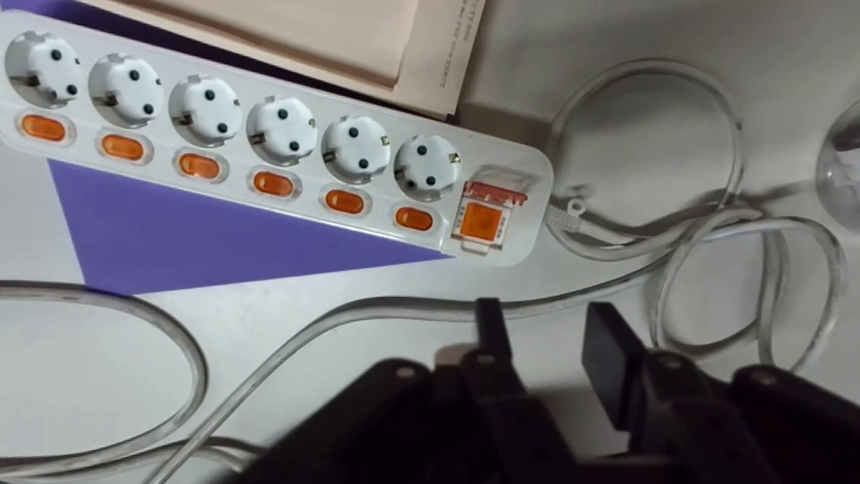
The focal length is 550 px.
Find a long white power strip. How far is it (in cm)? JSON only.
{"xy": [238, 175], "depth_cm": 32.0}
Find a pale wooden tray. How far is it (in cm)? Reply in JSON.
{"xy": [443, 60], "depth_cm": 31.5}
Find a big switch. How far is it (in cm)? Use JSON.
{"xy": [481, 221], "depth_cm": 33.4}
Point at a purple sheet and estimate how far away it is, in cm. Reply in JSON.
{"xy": [187, 228], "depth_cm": 36.3}
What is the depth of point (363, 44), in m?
0.33
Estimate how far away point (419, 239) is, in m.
0.34
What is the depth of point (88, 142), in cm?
31.1
